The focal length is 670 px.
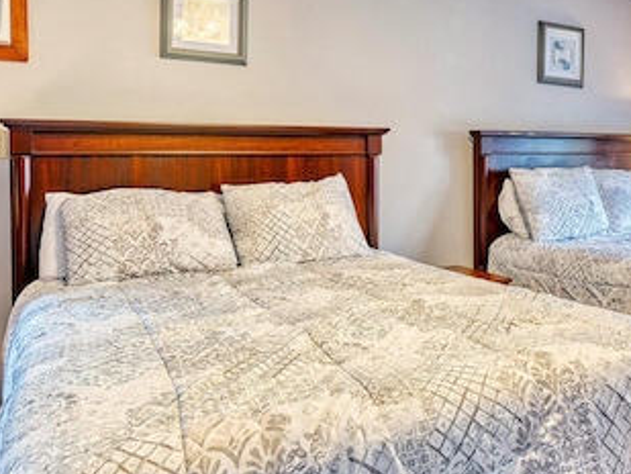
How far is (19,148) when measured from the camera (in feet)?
9.48

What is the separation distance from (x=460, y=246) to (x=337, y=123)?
1065 mm

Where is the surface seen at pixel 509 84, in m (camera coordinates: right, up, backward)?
(1.20, 0.94, -3.95)

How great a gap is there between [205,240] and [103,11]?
114 cm

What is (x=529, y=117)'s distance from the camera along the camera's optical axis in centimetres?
405

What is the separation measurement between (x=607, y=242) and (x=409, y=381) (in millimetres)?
2474

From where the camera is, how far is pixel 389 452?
4.26ft

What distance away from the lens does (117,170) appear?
3.06 m

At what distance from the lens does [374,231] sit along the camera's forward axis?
3537 mm

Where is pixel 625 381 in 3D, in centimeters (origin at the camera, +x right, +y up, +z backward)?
(73, -34, -152)

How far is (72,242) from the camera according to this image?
106 inches

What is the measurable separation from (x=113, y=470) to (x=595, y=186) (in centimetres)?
339

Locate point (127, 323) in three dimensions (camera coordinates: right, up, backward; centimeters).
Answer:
(-50, -23, -199)

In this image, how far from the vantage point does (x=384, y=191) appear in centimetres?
367

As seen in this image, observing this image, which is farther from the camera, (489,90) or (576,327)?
(489,90)

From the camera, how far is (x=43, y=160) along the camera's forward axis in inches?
116

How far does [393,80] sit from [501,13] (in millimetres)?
896

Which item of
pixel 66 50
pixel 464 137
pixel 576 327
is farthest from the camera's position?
pixel 464 137

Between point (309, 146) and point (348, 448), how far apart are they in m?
2.26

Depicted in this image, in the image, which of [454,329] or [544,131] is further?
[544,131]

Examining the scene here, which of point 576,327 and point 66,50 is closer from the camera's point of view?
point 576,327

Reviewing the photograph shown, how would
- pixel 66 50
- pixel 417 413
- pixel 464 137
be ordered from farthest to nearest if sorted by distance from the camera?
pixel 464 137, pixel 66 50, pixel 417 413

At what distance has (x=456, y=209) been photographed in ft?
12.7
